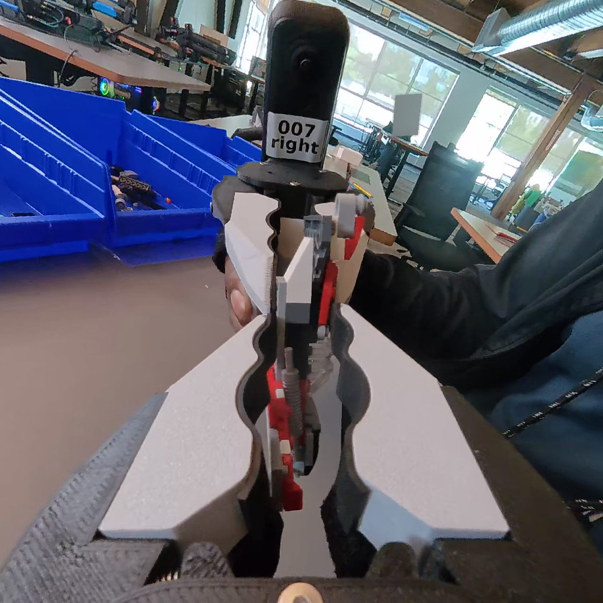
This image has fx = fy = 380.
Q1. Estimate the distance between the camera and the spot at pixel (195, 154).
[a] 0.396 m
[b] 1.012 m
[c] 0.248 m
[d] 0.633 m
A1. [d]

Q2. Report the depth value at the spot at pixel (448, 529).
[a] 0.372 m
[b] 0.201 m
[c] 0.108 m
[d] 0.059 m
A2. [d]

Q3. For this photo, is the spot at pixel (215, 162) or the spot at pixel (178, 479) closer to the camera?
[a] the spot at pixel (178, 479)
[b] the spot at pixel (215, 162)
A3. [a]

